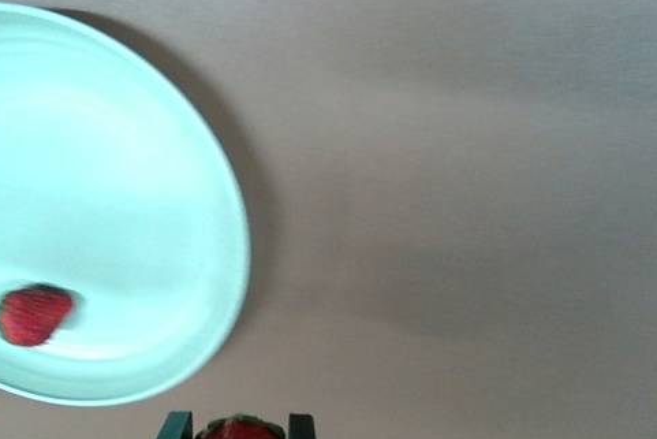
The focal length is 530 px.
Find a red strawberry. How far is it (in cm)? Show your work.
Location: (29, 312)
Opposite edges: (8, 339), (51, 286)
Size in pixels = √((51 − 8)² + (339 − 286)²) = 68 px
Real size ≈ 3.4 cm
Depth = focal length × real size / size in pixels = 530 × 3.4 / 68 = 26.5 cm
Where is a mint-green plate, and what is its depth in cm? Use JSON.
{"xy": [11, 151], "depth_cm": 25.1}
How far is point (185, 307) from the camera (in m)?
0.274
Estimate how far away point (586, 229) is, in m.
0.241
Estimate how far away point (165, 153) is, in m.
0.242
